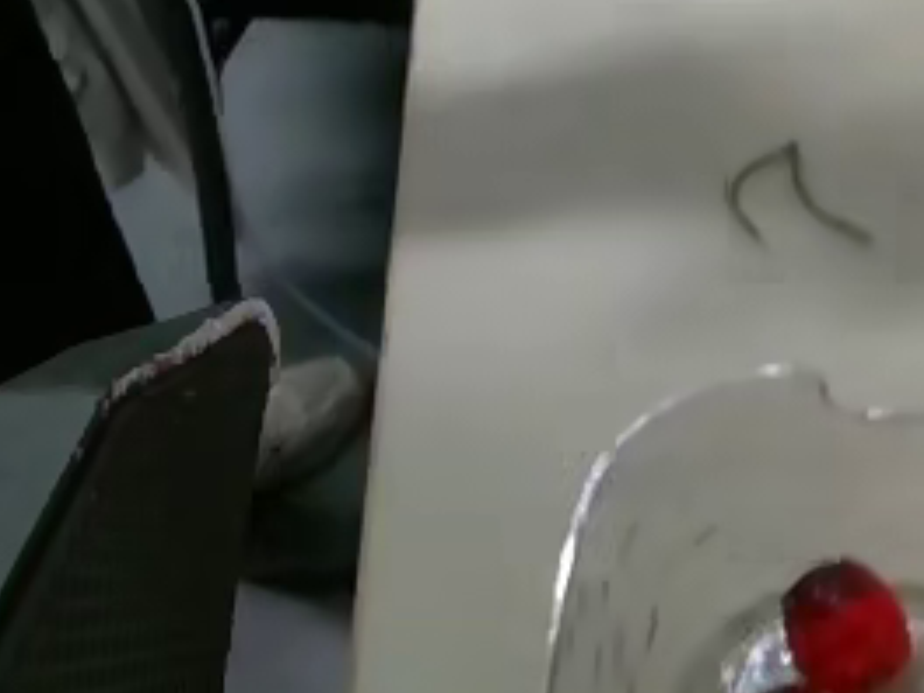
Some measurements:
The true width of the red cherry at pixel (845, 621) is 3 centimetres.
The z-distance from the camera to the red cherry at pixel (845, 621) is 32 centimetres.
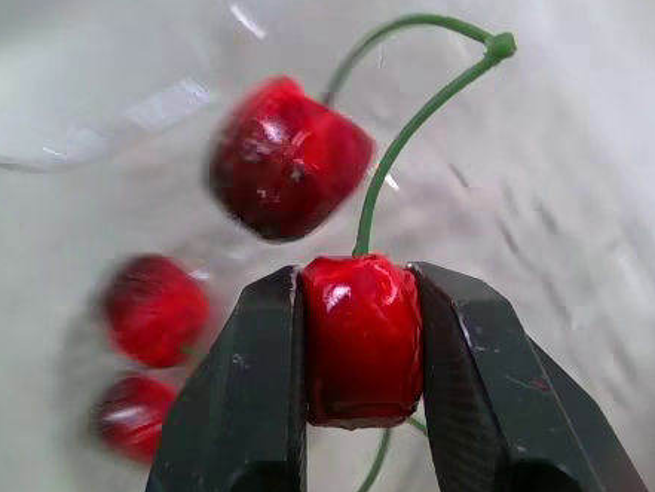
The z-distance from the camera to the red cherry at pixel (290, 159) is 11 centimetres.
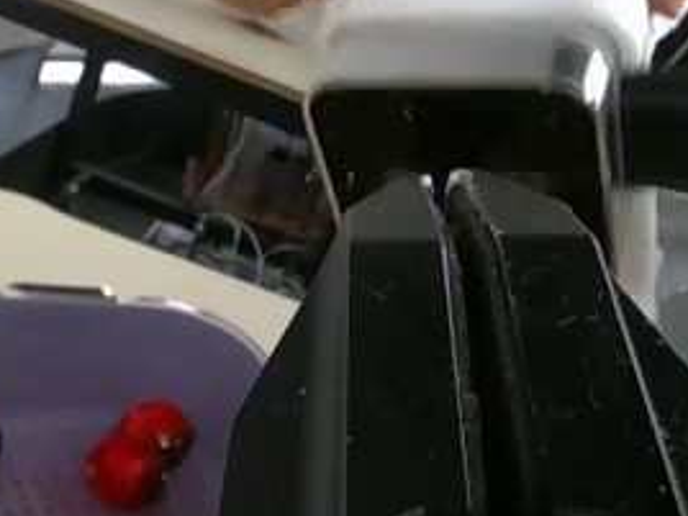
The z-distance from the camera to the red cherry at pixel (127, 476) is 40 centimetres.
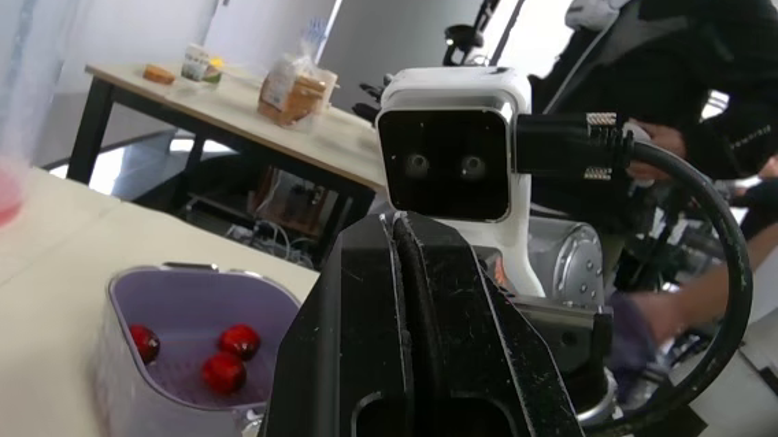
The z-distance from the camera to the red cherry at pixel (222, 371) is 39 centimetres.
